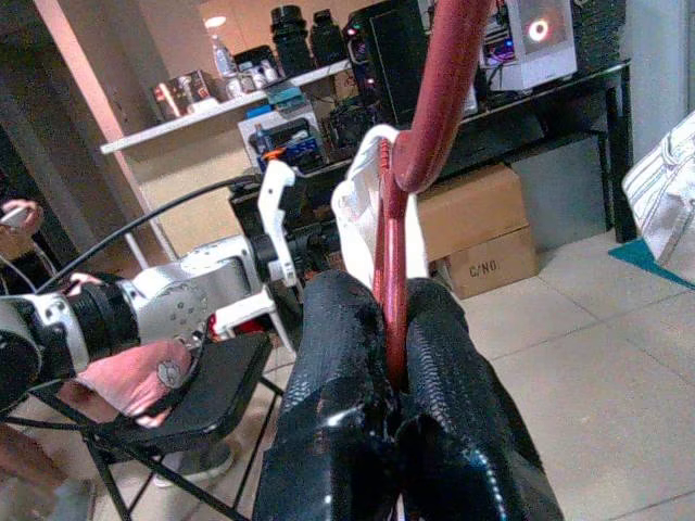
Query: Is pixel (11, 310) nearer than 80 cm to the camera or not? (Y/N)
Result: Y.
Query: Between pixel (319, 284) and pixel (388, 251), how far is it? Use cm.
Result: roughly 1.5 cm
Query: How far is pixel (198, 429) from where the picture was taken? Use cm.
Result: 90.4 cm or so.
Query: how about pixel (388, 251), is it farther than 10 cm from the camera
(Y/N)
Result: N.
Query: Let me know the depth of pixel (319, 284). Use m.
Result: Pixel (319, 284) sits about 0.085 m away.
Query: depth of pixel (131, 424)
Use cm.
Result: The camera is 98.7 cm from pixel (131, 424).
